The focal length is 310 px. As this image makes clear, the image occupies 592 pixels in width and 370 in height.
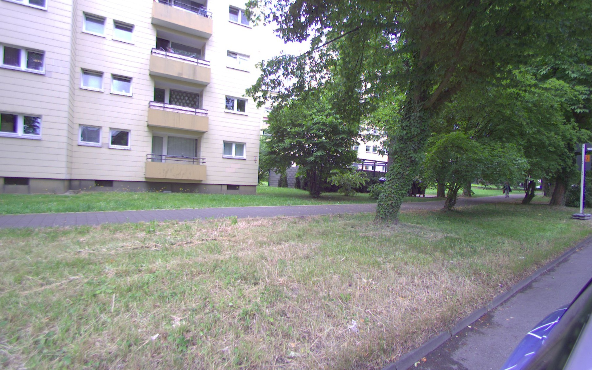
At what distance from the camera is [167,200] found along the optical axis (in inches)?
489

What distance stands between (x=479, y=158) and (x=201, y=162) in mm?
13699

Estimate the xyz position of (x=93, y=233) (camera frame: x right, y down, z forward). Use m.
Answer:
(-3.79, 0.95, 5.85)

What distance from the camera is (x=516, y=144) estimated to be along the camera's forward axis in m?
10.7

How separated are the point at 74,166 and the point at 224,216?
35.9 ft

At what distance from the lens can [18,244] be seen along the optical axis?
4.55 metres

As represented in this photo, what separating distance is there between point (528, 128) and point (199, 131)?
15.3 m

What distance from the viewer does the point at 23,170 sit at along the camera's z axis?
12668 millimetres

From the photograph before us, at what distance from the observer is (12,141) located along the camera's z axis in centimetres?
1248

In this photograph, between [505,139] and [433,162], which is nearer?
[433,162]

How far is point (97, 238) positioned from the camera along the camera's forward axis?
5269mm

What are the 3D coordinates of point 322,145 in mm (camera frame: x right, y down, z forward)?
(1597, -1853, 16244)

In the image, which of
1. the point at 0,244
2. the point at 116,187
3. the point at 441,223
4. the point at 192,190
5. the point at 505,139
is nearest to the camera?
the point at 0,244

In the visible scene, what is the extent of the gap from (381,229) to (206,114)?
12.9 meters

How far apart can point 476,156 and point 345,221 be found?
497 cm

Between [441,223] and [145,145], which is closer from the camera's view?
[441,223]

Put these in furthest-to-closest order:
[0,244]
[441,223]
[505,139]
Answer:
[505,139] > [441,223] > [0,244]

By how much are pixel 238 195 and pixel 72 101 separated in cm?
885

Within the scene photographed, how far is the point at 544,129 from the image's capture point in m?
11.3

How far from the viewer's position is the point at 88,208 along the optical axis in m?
8.90

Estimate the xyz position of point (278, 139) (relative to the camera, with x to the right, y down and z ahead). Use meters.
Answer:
(-0.85, -2.48, 18.79)

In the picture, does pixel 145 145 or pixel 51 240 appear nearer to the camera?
pixel 51 240

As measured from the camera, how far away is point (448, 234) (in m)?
7.29
